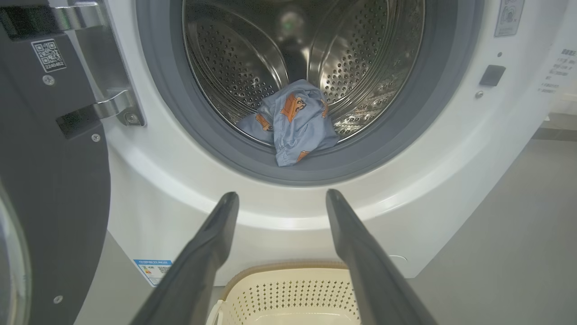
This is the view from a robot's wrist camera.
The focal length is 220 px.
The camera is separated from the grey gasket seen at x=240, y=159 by 269 millimetres.
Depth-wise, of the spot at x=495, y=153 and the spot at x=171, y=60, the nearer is the spot at x=171, y=60.
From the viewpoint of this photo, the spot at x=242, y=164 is 272 millimetres away.
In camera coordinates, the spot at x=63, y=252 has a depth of 171 millimetres.
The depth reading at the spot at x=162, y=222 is 302 millimetres.
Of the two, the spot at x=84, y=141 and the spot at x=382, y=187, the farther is the spot at x=382, y=187.
